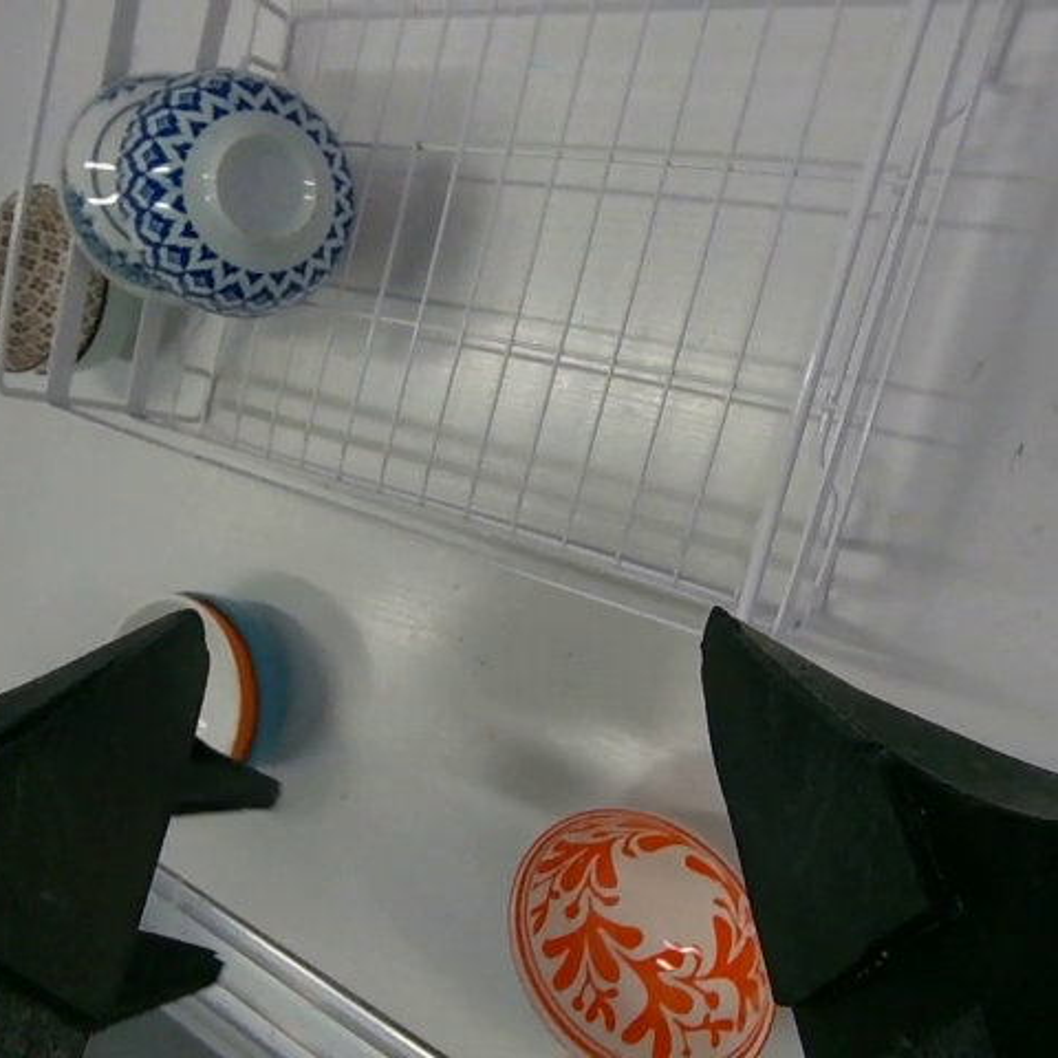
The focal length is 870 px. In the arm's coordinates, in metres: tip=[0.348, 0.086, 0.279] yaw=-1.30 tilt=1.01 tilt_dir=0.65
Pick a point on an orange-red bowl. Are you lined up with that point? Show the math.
Orange-red bowl: at (640, 937)
Where the gripper would land if lowered vertically: (786, 584)
Gap right in the picture ≈ -0.066 m
Gap up in the picture ≈ -0.163 m
Picture right, in the arm's axes = (cos(yaw), sin(yaw)) = (cos(-1.30), sin(-1.30)) = (0.267, -0.964)
Picture up, in the arm's axes = (-sin(yaw), cos(yaw)) = (0.964, 0.267)
Move = gap right · picture right + gap up · picture up = -0.066 · (0.267, -0.964) + (-0.163) · (0.964, 0.267) = (-0.175, 0.020) m
New position = tip + move = (0.348, 0.086) + (-0.175, 0.020) = (0.173, 0.106) m
Length of the move = √((-0.175)² + 0.020²) = 0.176 m
Lined up (within 0.02 m)? 0.176 ≥ 0.02, so no
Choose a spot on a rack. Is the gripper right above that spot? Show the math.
Rack: at (640, 331)
Where the gripper would land if lowered vertically: (786, 584)
Gap right in the picture ≈ -0.068 m
Gap up in the picture ≈ 0.118 m
Picture right, in the arm's axes = (cos(yaw), sin(yaw)) = (cos(-1.30), sin(-1.30)) = (0.267, -0.964)
Picture up, in the arm's axes = (-sin(yaw), cos(yaw)) = (0.964, 0.267)
Move = gap right · picture right + gap up · picture up = -0.068 · (0.267, -0.964) + 0.118 · (0.964, 0.267) = (0.096, 0.097) m
New position = tip + move = (0.348, 0.086) + (0.096, 0.097) = (0.444, 0.183) m
Length of the move = √(0.096² + 0.097²) = 0.136 m
Lined up (within 0.02 m)? 0.136 ≥ 0.02, so no
